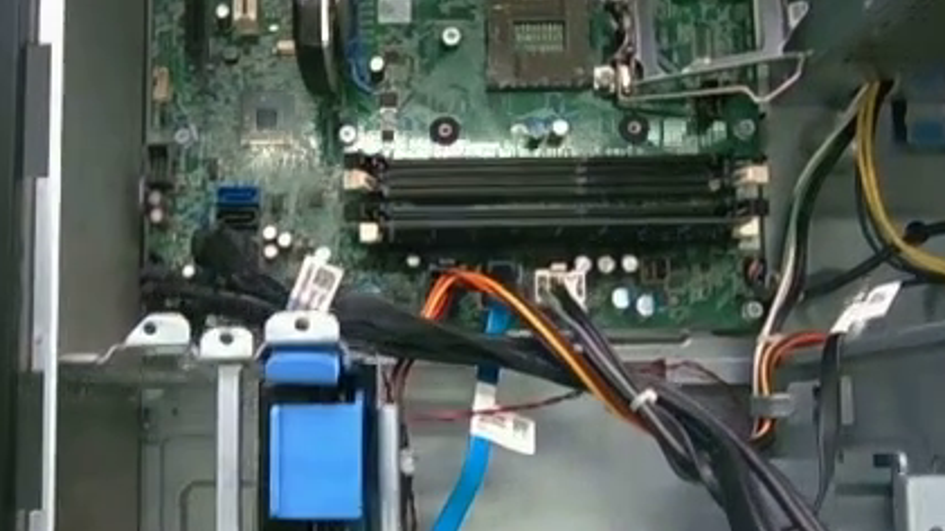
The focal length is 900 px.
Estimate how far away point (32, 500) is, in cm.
19.9
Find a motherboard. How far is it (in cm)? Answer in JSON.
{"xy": [426, 7], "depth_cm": 36.0}
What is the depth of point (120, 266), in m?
0.319
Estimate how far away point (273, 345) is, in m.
0.211
